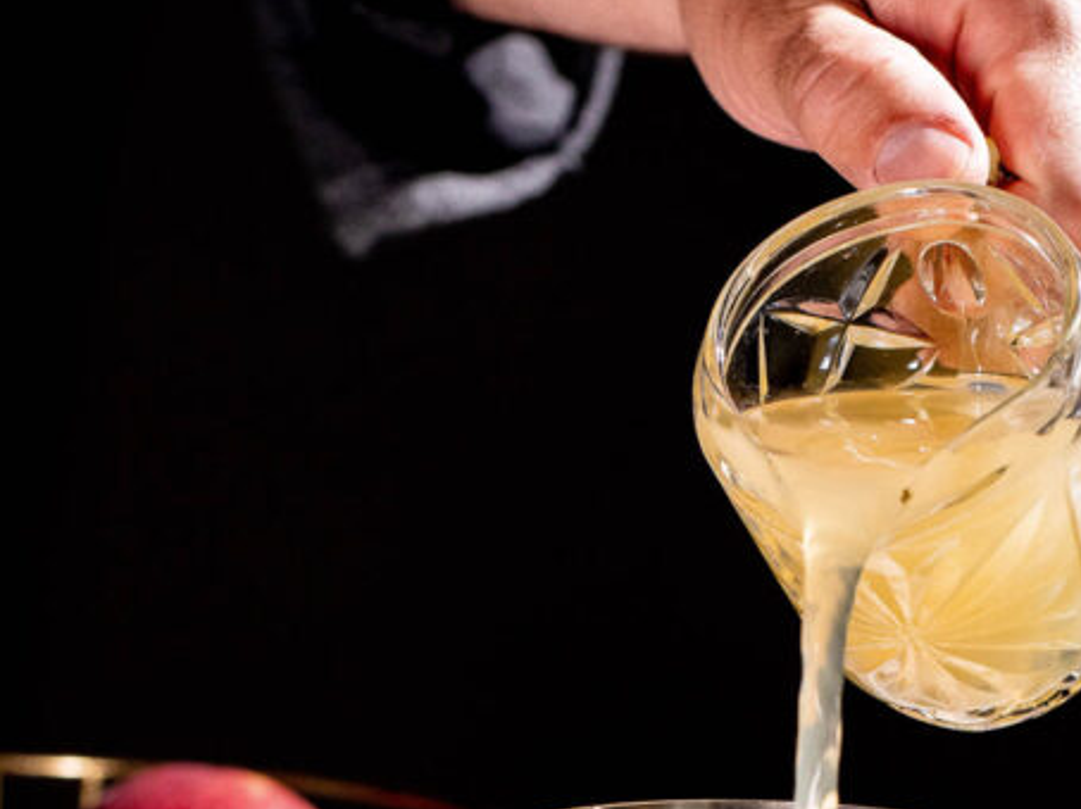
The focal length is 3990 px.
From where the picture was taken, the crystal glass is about 29.6 inches away.
